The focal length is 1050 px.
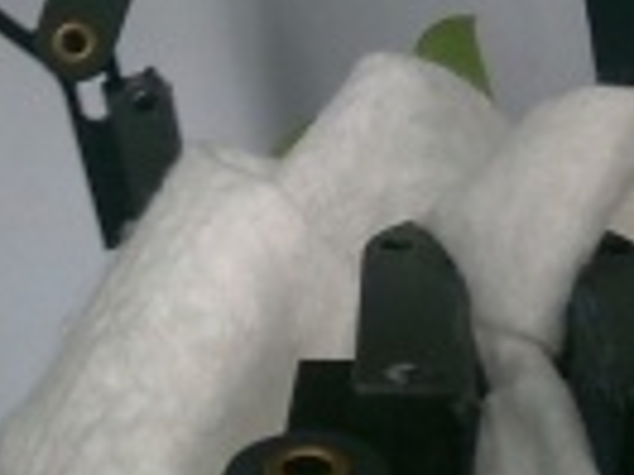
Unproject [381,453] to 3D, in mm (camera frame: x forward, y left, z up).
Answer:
(75, -5, -15)

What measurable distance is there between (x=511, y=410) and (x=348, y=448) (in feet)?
0.06

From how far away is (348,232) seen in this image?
115mm

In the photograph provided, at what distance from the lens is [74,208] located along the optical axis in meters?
0.27

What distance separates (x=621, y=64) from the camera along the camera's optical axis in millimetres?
172

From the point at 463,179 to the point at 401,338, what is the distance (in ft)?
0.13

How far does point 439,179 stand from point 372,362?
4.5 cm

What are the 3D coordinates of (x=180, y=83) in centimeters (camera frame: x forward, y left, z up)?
(28.8, 3.7, 4.2)

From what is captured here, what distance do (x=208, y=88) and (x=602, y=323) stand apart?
0.704 ft

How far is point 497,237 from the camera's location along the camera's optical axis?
0.330ft

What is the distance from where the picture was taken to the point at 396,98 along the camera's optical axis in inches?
4.92

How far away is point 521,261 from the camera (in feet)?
0.32

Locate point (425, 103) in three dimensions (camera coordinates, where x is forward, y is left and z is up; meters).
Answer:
(0.125, -0.013, 0.016)

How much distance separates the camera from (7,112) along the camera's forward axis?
287mm

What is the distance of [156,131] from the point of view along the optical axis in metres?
0.14

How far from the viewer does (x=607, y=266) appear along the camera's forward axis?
0.10 m
